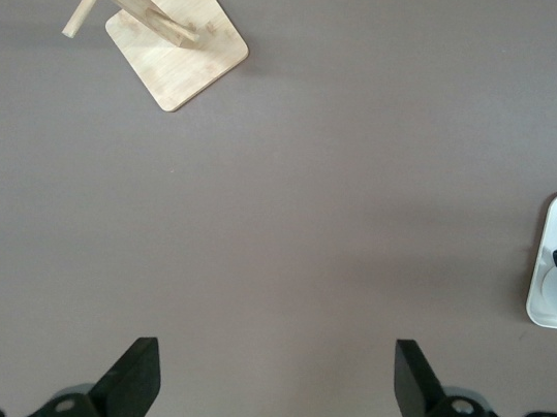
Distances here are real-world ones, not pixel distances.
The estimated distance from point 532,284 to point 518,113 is 27.0 cm.
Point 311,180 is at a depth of 62.3 cm.
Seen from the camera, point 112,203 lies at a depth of 65.7 cm.
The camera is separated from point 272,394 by 67.9 cm.
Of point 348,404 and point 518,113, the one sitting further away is point 348,404.
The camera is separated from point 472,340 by 63.5 cm.
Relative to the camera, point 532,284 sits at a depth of 60.8 cm.
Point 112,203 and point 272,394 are 41.4 cm apart.
